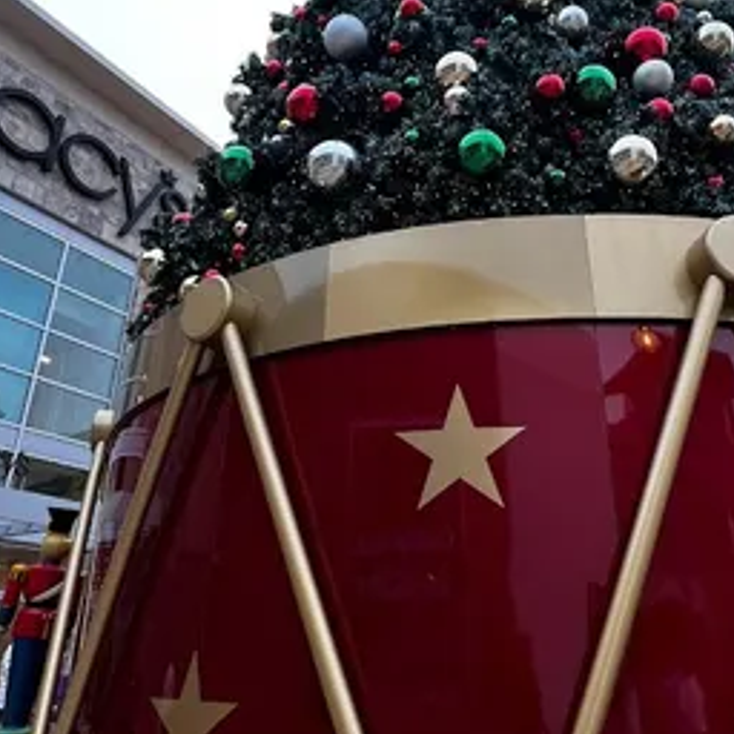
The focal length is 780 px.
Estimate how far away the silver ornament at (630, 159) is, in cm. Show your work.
Edge pixels: (607, 159), (659, 159)
True size ≈ 21.1 cm
Size in pixels = 659 - 607 = 52 px
Depth = focal length × true size / size in pixels = 780 × 21.1 / 52 = 316.5 cm
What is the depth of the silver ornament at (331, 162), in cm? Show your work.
Edge pixels: (305, 165), (357, 165)
True size ≈ 23.4 cm
Size in pixels = 357 - 305 = 52 px
Depth = focal length × true size / size in pixels = 780 × 23.4 / 52 = 351.0 cm
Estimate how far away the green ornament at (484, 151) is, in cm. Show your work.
Edge pixels: (458, 149), (506, 149)
True size ≈ 19.8 cm
Size in pixels = 506 - 458 = 48 px
Depth = focal length × true size / size in pixels = 780 × 19.8 / 48 = 321.8 cm
